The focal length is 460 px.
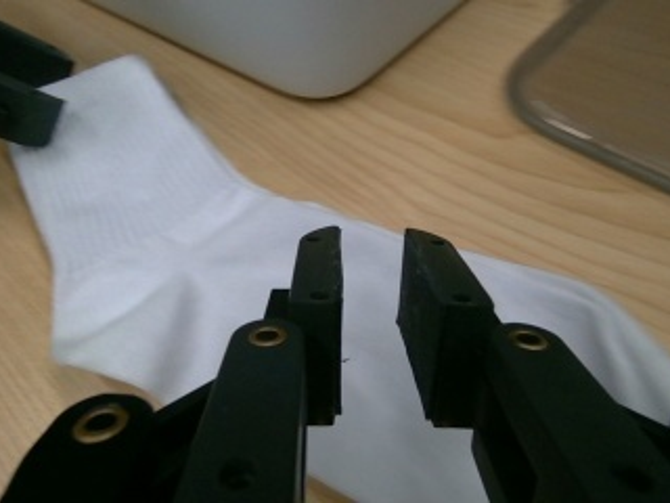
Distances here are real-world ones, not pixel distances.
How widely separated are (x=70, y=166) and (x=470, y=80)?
18.9 cm

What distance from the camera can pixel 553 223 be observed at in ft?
0.57

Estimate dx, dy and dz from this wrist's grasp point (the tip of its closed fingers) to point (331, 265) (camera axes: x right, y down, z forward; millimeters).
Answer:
(-9, -4, -27)

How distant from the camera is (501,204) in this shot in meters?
0.18

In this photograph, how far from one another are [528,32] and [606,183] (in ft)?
0.35

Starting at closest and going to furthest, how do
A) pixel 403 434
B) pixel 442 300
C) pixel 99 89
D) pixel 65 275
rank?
pixel 442 300 → pixel 403 434 → pixel 65 275 → pixel 99 89

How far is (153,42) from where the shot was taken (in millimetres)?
256

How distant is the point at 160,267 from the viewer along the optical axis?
17.1 cm

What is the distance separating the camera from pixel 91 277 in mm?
170

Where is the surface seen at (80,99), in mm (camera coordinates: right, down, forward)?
(-121, -72, 215)

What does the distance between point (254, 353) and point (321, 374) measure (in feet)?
0.05

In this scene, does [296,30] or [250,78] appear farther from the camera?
[250,78]

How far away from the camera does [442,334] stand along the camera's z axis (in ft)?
0.24

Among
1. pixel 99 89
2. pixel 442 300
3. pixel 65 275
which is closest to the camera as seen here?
pixel 442 300

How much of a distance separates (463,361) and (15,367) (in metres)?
0.15

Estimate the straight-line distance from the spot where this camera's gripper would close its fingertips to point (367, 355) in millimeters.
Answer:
45

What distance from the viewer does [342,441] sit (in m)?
0.13

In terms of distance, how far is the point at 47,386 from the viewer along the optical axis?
14.8cm

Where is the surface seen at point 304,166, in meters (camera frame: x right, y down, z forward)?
(-0.013, -0.036, 0.196)

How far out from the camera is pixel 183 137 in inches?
8.06

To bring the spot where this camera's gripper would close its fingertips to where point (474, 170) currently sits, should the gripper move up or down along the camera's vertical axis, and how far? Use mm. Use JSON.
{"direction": "up", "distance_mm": 40}

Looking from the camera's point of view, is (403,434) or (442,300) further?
(403,434)

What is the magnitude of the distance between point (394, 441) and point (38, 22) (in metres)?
0.31

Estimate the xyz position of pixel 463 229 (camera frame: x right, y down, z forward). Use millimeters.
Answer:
(49, -8, 174)

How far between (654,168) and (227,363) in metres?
0.19

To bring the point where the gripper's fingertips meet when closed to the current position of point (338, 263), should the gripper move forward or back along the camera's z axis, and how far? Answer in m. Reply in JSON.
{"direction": "back", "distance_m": 0.026}
